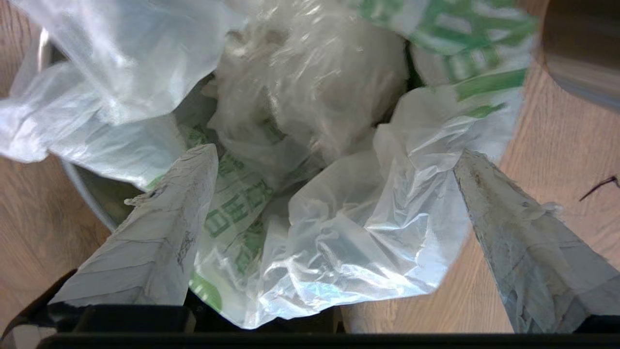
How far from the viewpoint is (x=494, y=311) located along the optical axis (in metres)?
0.62

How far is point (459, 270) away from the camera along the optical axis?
58.4 cm

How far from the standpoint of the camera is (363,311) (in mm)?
676

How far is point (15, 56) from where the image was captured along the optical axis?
0.46m
